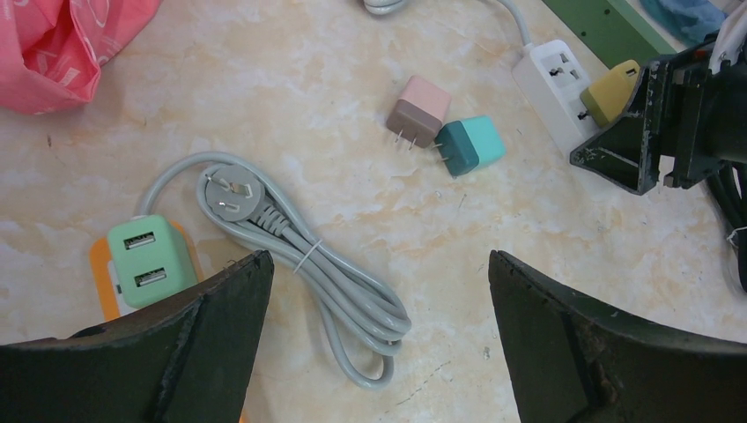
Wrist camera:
**Judging by the camera image, is 'the gripper is not to the right of the strip at (x=555, y=80)' false or true?
Options: false | true**
true

**From the camera's view, can you rule out the pink adapter at (x=422, y=110) being to the right of the plug at (x=614, y=89)?
Options: yes | no**
yes

**From the camera's view, the space between the strip at (x=555, y=80) and the pink adapter at (x=422, y=110) lies on which side of the pink adapter at (x=422, y=110), right or left?
Options: left | right**
right

**For a loop over y counting down from height-1 in top-left-origin pixel coordinates, which is reached first, the teal adapter at (x=471, y=145) or the strip at (x=555, y=80)?
Options: the strip | the teal adapter**
the teal adapter

**To open up the sideways distance to the plug at (x=614, y=89), should the arm shift right or left as seen by the wrist camera?
Options: right | left**
left

**If you crop this photo from the top edge downward, is the teal adapter at (x=471, y=145) the last of the two to be cut away, compared with the strip at (x=555, y=80)?
Options: yes | no**
yes

